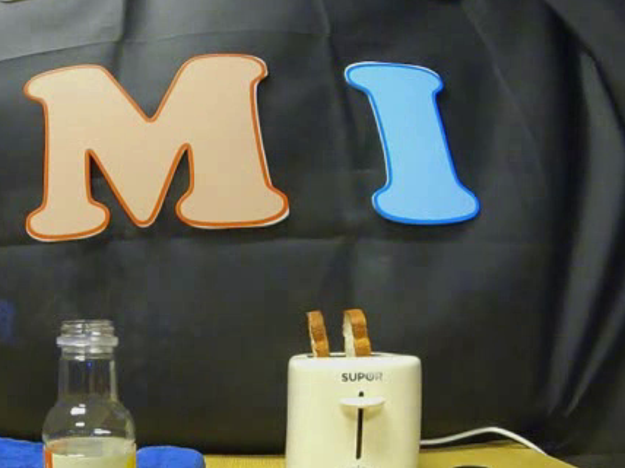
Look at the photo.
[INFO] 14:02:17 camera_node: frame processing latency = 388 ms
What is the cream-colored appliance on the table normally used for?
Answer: Toasting bread
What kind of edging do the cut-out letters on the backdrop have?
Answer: Each letter has an outline in a darker shade than its fill.
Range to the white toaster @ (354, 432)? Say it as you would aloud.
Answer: Thirty-eight centimetres
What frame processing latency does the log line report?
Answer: The log line reports a frame processing latency of 388 ms.
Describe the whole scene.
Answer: Two large cut-out letters, an orange-toned M and a blue I, are fixed to a dark, wrinkled fabric backdrop. Below them, a cream toaster with two slices of bread sticking out stands on a table. A clear, open glass bottle is at the lower left, near some blue material.
